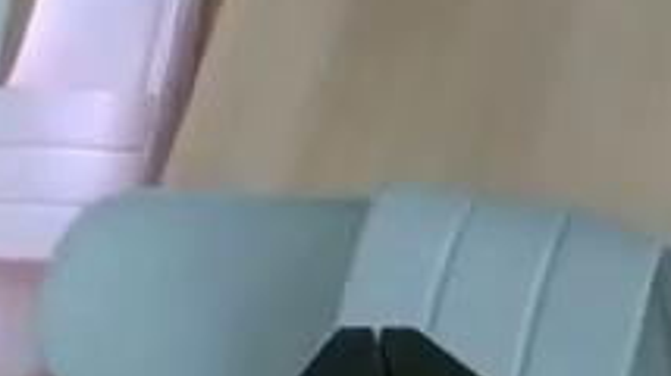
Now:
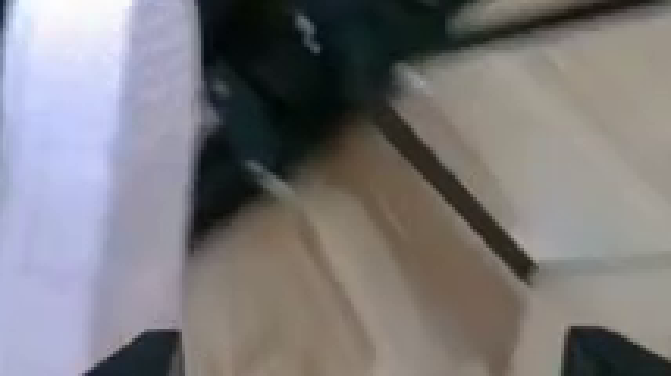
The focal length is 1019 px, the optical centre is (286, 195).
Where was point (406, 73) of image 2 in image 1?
out of view
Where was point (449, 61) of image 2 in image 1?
out of view
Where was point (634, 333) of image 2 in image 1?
out of view
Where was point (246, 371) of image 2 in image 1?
out of view
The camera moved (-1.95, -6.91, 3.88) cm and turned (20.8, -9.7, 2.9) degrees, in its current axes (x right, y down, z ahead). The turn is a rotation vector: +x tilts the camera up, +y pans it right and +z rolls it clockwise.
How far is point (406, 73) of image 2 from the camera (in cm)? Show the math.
In image 1: out of view, so can't triangulate
Estimated depth: about 62.0 cm
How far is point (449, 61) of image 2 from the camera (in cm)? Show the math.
In image 1: out of view, so can't triangulate
Estimated depth: about 60.1 cm
